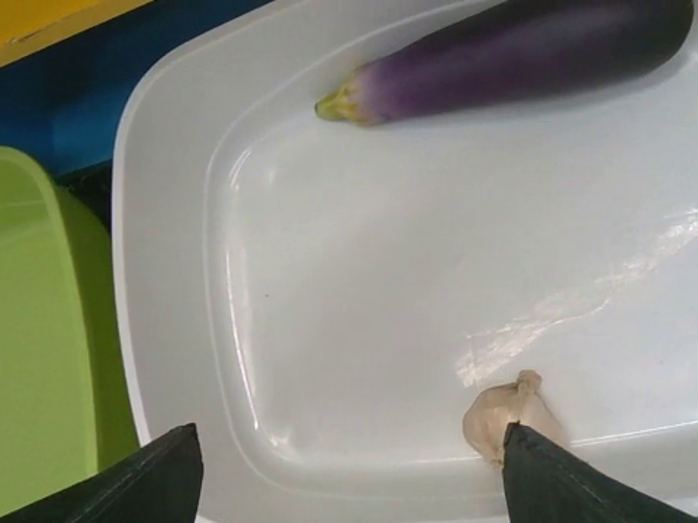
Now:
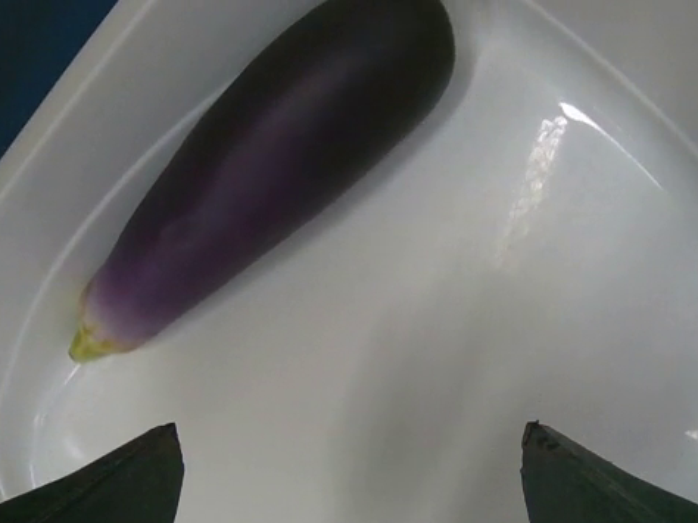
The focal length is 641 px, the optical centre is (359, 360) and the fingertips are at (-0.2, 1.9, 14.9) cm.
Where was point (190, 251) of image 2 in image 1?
[459, 73]
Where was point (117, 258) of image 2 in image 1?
[403, 54]
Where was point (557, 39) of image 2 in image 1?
out of view
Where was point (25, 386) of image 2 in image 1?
[268, 114]
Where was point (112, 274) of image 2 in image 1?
[395, 61]
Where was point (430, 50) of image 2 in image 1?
[671, 32]
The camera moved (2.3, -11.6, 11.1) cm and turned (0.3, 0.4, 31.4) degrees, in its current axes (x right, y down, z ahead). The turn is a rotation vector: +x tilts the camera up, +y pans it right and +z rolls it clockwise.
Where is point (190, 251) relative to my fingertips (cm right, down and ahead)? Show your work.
Match in image 1: (459, 73)
Lens distortion: small
Corrected for the turn = (459, 73) rotated by (-0.3, -0.4, -31.4) degrees = (292, 68)
Parallax in y = 68 - 251 = -183 px
Pixels from centre = 68 - 360 = -292 px
Depth = (focal length · move down - pixels from centre · move ahead) / parallax = (641 · (-11.6) - (-292) · 11.1) / (-183) = (-7435.6 - (-3241.2)) / (-183) = -4194.4 / (-183) = 22.9 cm
Right of the camera = (x - centre x) · depth / focal length = (190 - 359) · 22.9 / 641 = -6.0 cm
Down from the camera = (y - centre y) · depth / focal length = (251 - 360) · 22.9 / 641 = -3.9 cm
Offset = (right, down, depth) - fingertips = (-6.0, -3.9, 22.9) - (-0.2, 1.9, 14.9) = (-5.8, -5.8, 8.0) cm
If I closed now, would that point be between the fingertips? no
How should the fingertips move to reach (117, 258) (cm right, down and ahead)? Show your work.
Match in image 1: (403, 54)
Lens distortion: small
Corrected for the turn = (403, 54) rotated by (-0.3, -0.4, -31.4) degrees = (234, 81)
Parallax in y = 81 - 258 = -177 px
Pixels from centre = 81 - 360 = -279 px
Depth = (focal length · move down - pixels from centre · move ahead) / parallax = (641 · (-11.6) - (-279) · 11.1) / (-177) = (-7435.6 - (-3096.9)) / (-177) = -4338.7 / (-177) = 24.5 cm
Right of the camera = (x - centre x) · depth / focal length = (117 - 359) · 24.5 / 641 = -9.2 cm
Down from the camera = (y - centre y) · depth / focal length = (258 - 360) · 24.5 / 641 = -3.9 cm
Offset = (right, down, depth) - fingertips = (-9.2, -3.9, 24.5) - (-0.2, 1.9, 14.9) = (-9.0, -5.8, 9.6) cm
If I closed now, would that point be between the fingertips? no
